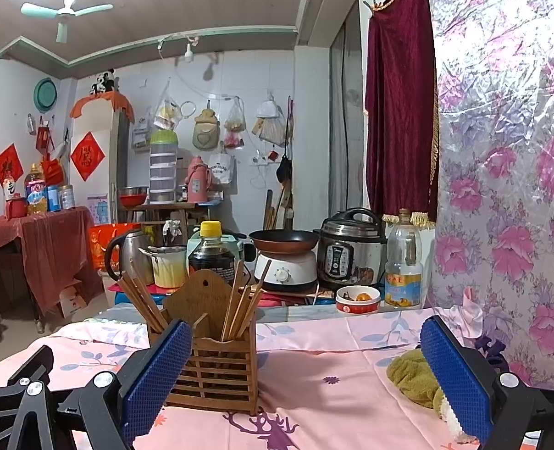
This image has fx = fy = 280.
The 3D distance between the point at 84,224 and the point at 287,99 comes to 2.0 m.
Measured from the camera, the point at 84,224 is 1.8 m away.
The point at 287,99 has a depth from the camera of 2.4 m.
The camera is separated from the point at 158,236 by 2.1 m.
In this image, the depth of the point at 497,280 is roughly 0.4 m.
Looking at the point at 459,374 and the point at 344,36, the camera sits closer to the point at 459,374.
The camera sees the point at 336,126 at a depth of 2.3 m.
